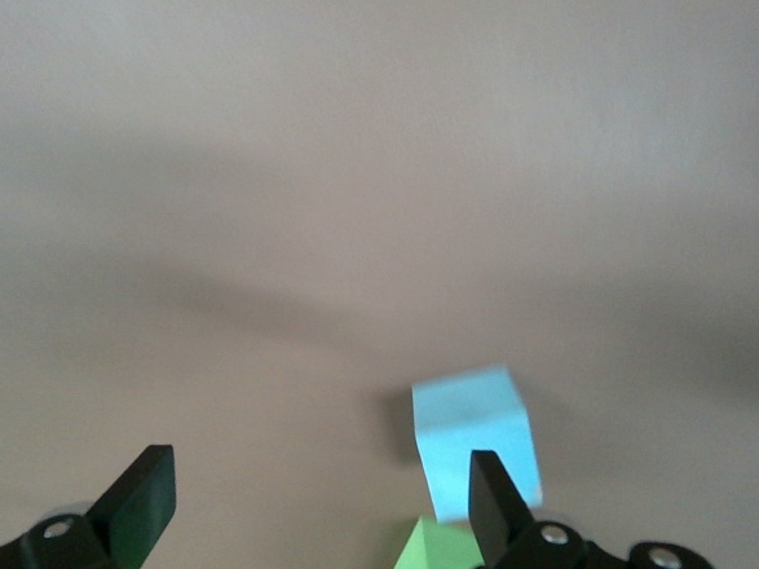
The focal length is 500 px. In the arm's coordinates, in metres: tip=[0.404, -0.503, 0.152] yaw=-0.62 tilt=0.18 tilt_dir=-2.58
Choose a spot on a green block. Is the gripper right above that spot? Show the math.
Green block: pixel (441, 554)
Spot straight below the gripper: (355, 318)
Gap right in the picture ~ 0.055 m
Gap up in the picture ~ -0.148 m
Picture right, in the arm's axes = (cos(yaw), sin(yaw)) = (cos(-0.62), sin(-0.62)) = (0.814, -0.581)
Picture up, in the arm's axes = (-sin(yaw), cos(yaw)) = (0.581, 0.814)
Move = gap right * picture right + gap up * picture up = 0.055 * (0.814, -0.581) + (-0.148) * (0.581, 0.814) = (-0.041, -0.152) m
Target = tip + move = (0.404, -0.503) + (-0.041, -0.152) = (0.363, -0.655) m
Length of the move = sqrt((-0.041)**2 + (-0.152)**2) = 0.157 m
Lined up (within 0.02 m)? 0.157 >= 0.02, so no
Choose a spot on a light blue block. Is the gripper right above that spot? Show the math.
Light blue block: pixel (467, 411)
Spot straight below the gripper: (355, 318)
Gap right in the picture ~ 0.066 m
Gap up in the picture ~ -0.043 m
Picture right, in the arm's axes = (cos(yaw), sin(yaw)) = (cos(-0.62), sin(-0.62)) = (0.814, -0.581)
Picture up, in the arm's axes = (-sin(yaw), cos(yaw)) = (0.581, 0.814)
Move = gap right * picture right + gap up * picture up = 0.066 * (0.814, -0.581) + (-0.043) * (0.581, 0.814) = (0.029, -0.073) m
Target = tip + move = (0.404, -0.503) + (0.029, -0.073) = (0.433, -0.576) m
Length of the move = sqrt(0.029**2 + (-0.073)**2) = 0.079 m
Lined up (within 0.02 m)? 0.079 >= 0.02, so no
